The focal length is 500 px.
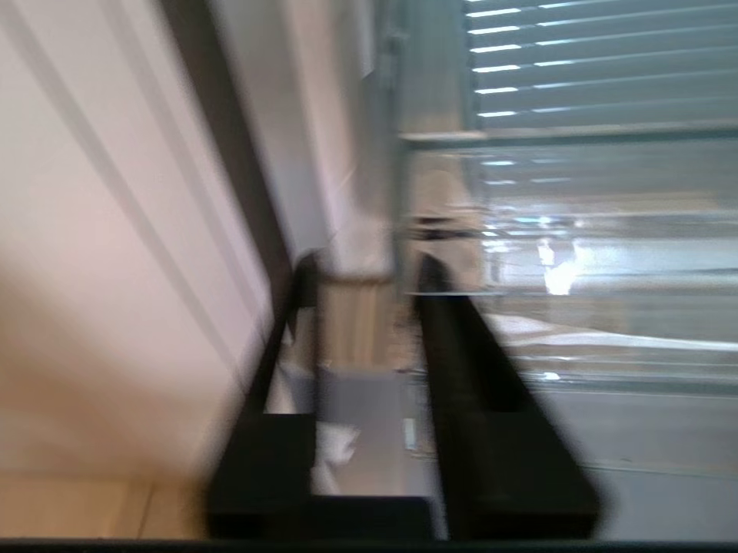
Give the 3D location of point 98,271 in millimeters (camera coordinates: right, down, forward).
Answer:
(-217, -4, 386)

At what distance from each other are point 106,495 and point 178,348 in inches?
29.44

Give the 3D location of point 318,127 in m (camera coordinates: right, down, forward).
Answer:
(-0.026, -0.075, 0.251)

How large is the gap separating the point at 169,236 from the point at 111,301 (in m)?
0.123

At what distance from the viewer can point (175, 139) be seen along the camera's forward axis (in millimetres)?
278

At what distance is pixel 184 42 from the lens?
248mm

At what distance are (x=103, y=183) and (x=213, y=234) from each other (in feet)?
0.253

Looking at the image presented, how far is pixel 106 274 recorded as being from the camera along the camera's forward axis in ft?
1.278

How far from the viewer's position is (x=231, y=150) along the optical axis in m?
0.305

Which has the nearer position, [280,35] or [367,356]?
[280,35]

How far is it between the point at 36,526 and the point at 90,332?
79.0 cm

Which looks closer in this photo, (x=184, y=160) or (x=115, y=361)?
(x=184, y=160)

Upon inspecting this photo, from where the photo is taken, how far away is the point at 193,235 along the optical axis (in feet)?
1.131

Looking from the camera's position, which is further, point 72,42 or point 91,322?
point 91,322

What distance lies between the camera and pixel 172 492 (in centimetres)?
100.4

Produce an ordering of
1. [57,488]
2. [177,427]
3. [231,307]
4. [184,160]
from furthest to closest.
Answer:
[57,488] → [177,427] → [231,307] → [184,160]

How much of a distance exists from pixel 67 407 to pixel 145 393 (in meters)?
0.158

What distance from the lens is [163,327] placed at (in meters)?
0.451

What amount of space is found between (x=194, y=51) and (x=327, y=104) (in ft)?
0.260

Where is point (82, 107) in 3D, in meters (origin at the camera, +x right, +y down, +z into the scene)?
(-0.157, -0.093, 0.262)

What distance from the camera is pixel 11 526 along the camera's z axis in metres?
0.967

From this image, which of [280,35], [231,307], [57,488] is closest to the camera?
[280,35]

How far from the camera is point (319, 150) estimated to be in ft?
0.860
